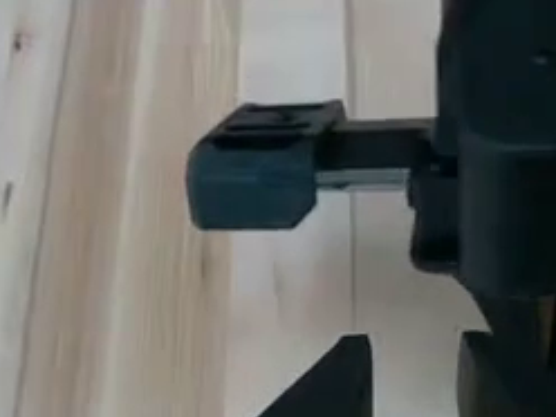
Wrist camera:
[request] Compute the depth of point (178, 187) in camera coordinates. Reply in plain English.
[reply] Looking through the camera, point (178, 187) is about 282 millimetres away.
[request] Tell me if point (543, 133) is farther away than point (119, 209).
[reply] Nope
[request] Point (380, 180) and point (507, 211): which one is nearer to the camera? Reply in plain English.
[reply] Looking at point (380, 180) and point (507, 211), what sits nearer the lens is point (507, 211).
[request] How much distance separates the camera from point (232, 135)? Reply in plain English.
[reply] Point (232, 135) sits 202 millimetres from the camera.
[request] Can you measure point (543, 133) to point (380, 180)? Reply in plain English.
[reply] The estimated distance from point (380, 180) to point (543, 133) is 78 millimetres.
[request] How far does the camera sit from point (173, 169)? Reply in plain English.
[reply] The z-distance from the camera to point (173, 169) is 287 millimetres.
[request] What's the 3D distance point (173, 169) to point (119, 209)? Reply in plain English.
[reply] In the real scene, point (173, 169) and point (119, 209) are separated by 25 millimetres, point to point.
